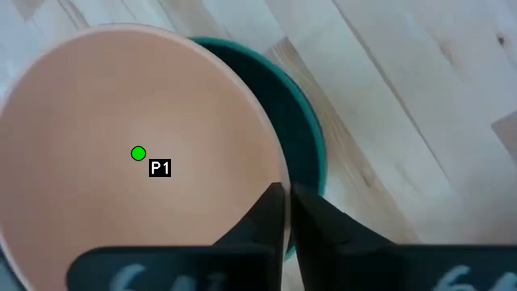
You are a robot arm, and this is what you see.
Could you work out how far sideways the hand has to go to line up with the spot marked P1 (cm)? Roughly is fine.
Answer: Probably 8 cm to the left.
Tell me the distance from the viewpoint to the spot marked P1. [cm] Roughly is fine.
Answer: The camera is 14 cm from the spot marked P1.
